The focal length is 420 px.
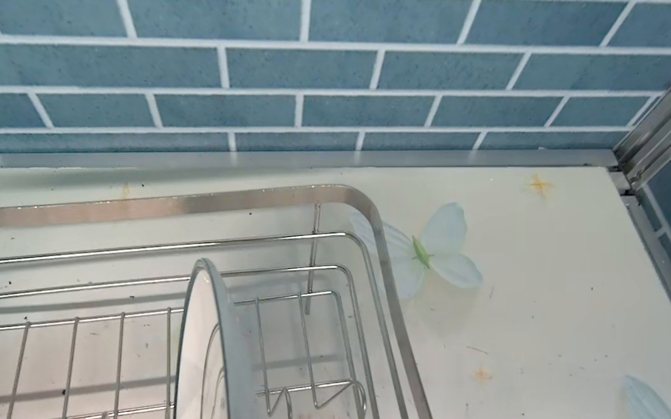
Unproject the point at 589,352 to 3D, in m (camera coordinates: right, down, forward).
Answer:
(0.199, 0.107, 0.330)

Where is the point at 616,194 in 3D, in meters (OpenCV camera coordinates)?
(0.270, -0.009, 0.430)

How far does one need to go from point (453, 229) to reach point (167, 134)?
272 mm

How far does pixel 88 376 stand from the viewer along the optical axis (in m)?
0.268

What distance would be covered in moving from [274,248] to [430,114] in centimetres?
19.4

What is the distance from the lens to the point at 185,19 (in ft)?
1.066

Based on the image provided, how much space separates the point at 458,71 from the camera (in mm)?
392

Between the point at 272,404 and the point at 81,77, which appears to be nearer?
the point at 272,404

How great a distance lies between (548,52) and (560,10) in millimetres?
33

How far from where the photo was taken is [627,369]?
326 mm

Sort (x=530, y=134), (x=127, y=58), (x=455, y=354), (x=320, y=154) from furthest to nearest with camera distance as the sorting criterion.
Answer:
(x=530, y=134) > (x=320, y=154) > (x=127, y=58) > (x=455, y=354)

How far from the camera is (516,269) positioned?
366 mm

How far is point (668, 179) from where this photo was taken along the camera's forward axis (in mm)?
470

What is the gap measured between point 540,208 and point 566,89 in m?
0.105

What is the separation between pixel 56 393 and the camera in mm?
258

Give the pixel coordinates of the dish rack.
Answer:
(93, 206)

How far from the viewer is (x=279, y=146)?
1.414 feet

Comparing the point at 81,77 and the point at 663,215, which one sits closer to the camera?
the point at 81,77
